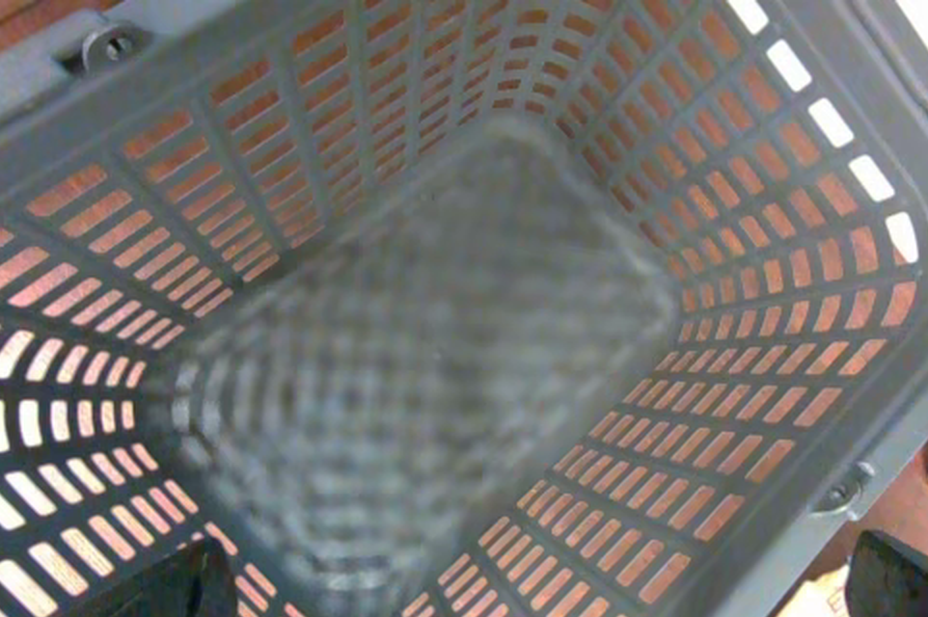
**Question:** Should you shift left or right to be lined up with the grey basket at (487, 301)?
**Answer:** left

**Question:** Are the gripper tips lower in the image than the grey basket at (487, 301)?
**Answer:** yes

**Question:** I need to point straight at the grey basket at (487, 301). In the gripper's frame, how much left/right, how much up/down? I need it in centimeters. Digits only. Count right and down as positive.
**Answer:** [-4.4, 10.3]

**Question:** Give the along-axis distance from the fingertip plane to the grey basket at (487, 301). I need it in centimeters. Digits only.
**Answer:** 36.6

